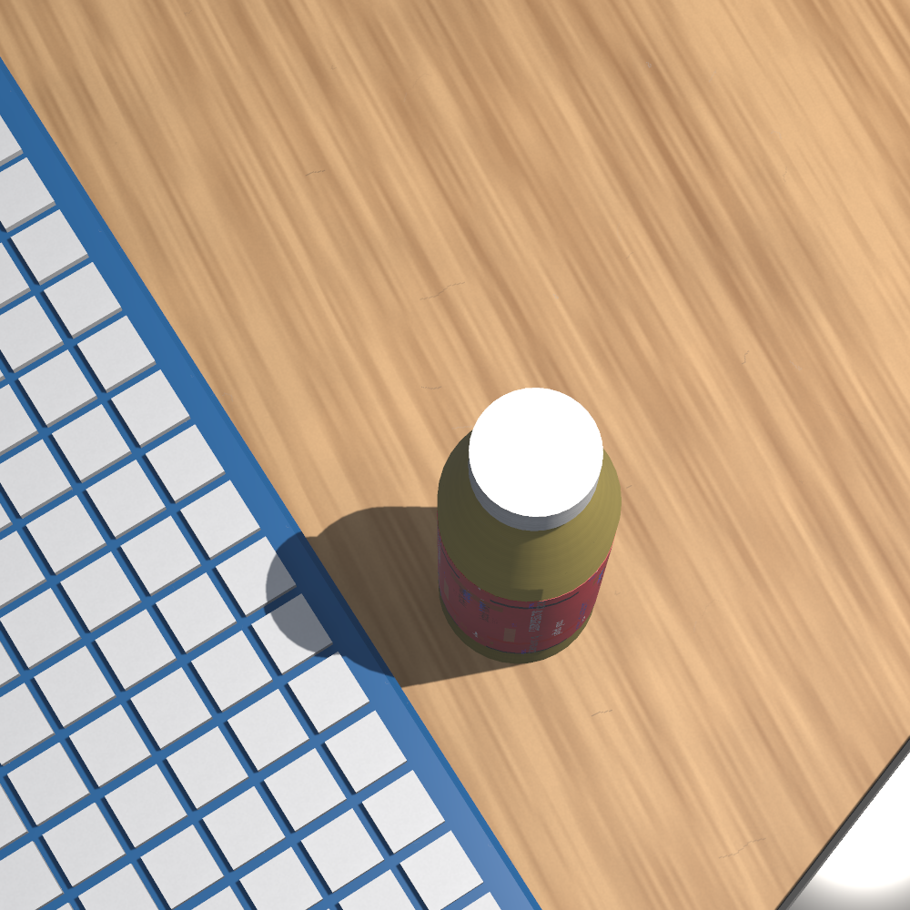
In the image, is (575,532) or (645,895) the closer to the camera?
(575,532)

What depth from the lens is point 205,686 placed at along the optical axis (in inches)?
24.39

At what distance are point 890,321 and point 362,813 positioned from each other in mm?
209

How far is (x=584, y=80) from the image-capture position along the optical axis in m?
0.68

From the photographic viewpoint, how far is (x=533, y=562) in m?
0.53

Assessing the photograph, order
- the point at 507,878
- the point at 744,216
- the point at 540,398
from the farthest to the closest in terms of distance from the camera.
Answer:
the point at 744,216
the point at 507,878
the point at 540,398

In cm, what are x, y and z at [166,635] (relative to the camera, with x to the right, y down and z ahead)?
(-7.9, 4.9, 62.3)

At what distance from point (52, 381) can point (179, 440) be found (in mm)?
40

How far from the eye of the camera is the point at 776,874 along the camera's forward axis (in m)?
0.62

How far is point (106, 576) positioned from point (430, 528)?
0.09m

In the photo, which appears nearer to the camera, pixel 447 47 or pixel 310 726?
pixel 310 726

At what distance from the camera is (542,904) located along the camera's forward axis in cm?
61.8

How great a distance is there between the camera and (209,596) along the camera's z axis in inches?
24.54

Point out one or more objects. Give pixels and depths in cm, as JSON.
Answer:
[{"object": "bottle", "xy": [525, 526], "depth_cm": 51.5}]

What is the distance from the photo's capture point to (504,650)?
61.8 centimetres

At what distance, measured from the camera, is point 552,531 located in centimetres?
52.5

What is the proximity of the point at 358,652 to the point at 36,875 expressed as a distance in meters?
0.10

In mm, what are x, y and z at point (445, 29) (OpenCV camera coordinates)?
(-3, -128, 689)
